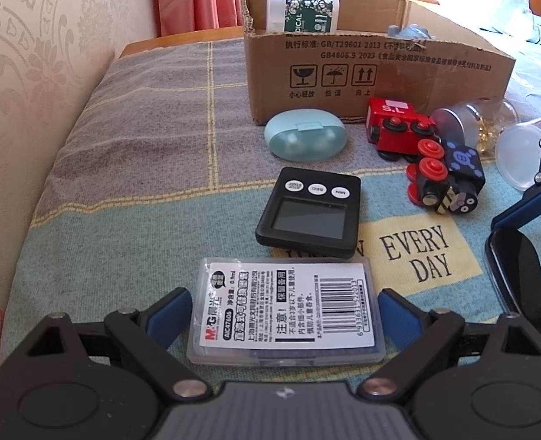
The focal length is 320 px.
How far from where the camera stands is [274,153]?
0.221 metres

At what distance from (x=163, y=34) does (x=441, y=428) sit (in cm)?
98.2

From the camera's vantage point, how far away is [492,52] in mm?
205

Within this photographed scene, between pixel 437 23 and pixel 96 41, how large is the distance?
0.458 metres

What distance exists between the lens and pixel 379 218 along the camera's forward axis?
0.189 m

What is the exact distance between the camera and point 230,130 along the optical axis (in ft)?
0.820

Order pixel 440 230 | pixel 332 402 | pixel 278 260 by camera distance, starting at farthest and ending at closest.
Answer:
1. pixel 440 230
2. pixel 278 260
3. pixel 332 402

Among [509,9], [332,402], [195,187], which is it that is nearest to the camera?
[332,402]

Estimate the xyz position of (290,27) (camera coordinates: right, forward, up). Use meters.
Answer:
(0.021, 0.326, 0.222)

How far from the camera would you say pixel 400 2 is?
0.376 meters

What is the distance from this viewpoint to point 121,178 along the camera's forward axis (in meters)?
0.215

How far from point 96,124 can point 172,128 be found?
76 millimetres

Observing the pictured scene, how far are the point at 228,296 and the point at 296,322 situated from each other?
1.34 inches

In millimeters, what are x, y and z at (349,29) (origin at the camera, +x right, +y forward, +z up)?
(115, 408, 282)

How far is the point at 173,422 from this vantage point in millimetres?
46

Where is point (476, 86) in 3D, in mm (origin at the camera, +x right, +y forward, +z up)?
(187, 232, 121)

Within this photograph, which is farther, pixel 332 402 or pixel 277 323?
pixel 277 323

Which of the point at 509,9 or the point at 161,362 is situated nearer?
the point at 161,362

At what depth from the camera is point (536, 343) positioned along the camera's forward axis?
6.2 centimetres

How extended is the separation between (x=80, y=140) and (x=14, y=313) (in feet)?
0.523

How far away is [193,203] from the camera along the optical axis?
0.201 m

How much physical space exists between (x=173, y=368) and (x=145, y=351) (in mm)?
12

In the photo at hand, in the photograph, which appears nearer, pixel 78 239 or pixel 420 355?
pixel 420 355
